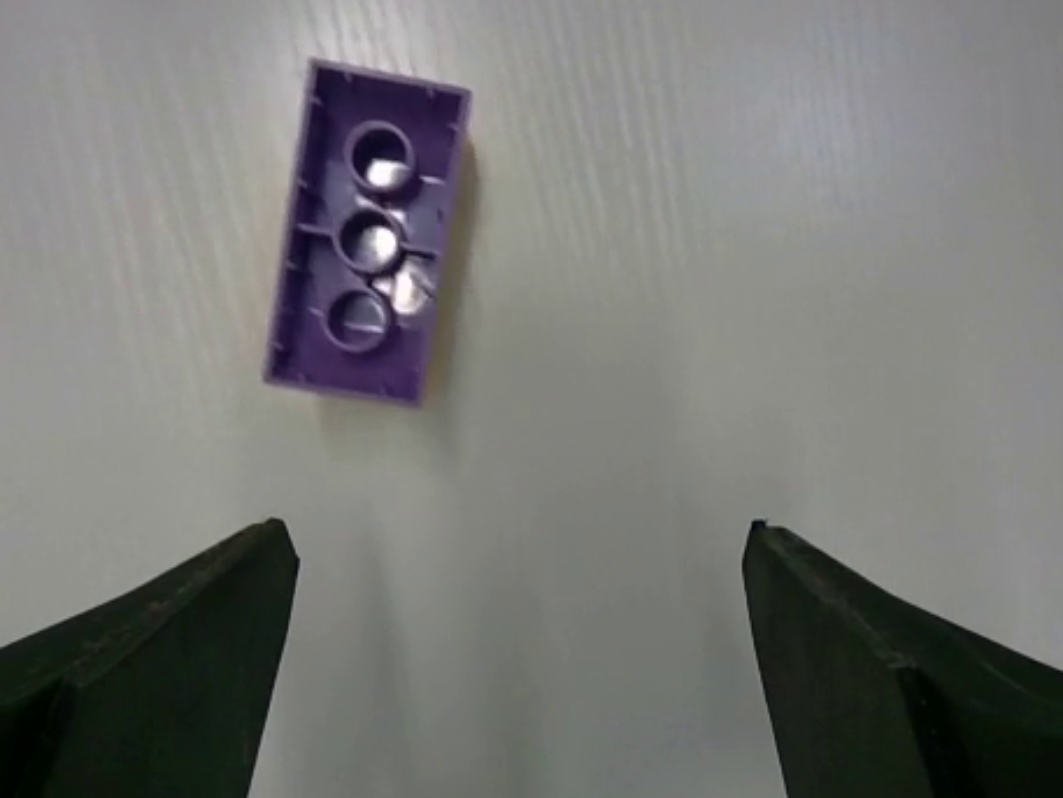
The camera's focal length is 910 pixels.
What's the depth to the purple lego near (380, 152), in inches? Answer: 7.2 inches, roughly.
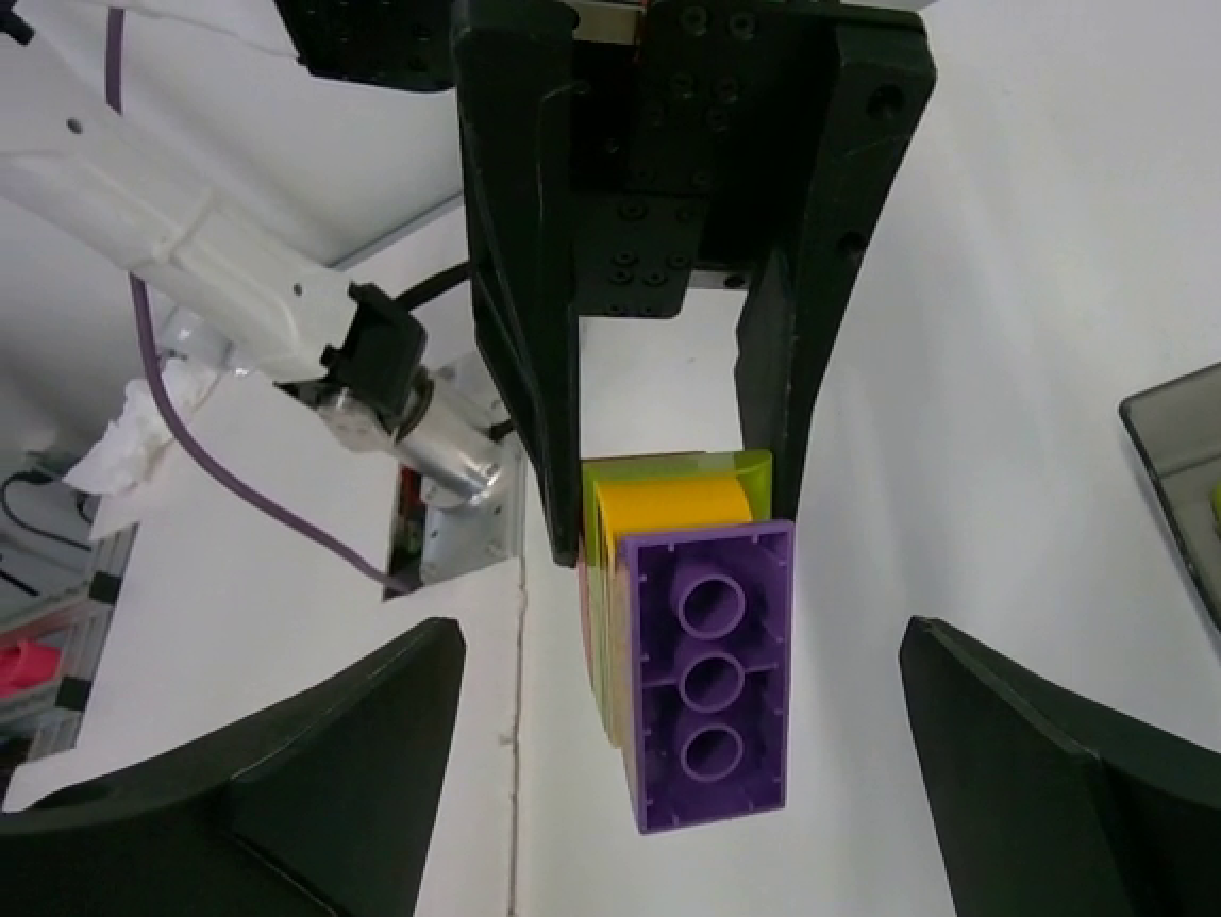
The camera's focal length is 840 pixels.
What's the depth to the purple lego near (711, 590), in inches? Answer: 6.2 inches, roughly.
